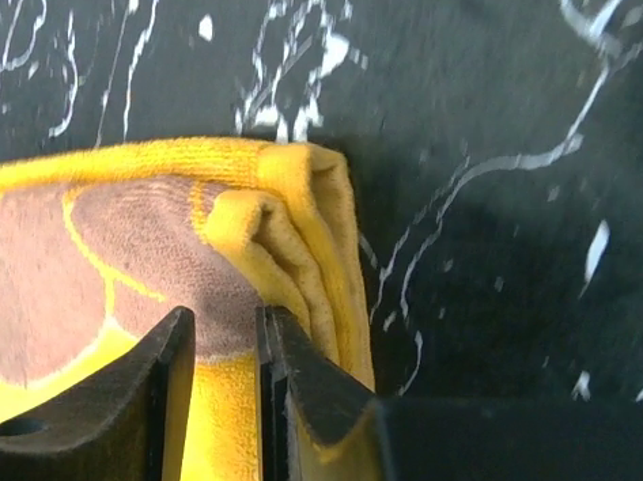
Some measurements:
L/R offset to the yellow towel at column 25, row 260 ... left 7 centimeters
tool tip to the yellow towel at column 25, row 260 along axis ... 5 centimeters
